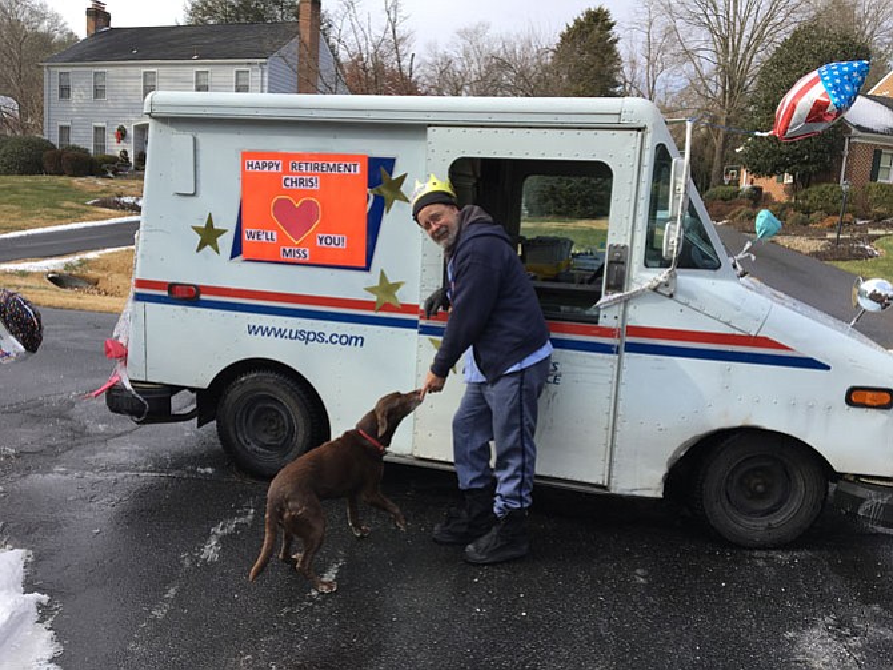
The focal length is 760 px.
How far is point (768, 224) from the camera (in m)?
4.79
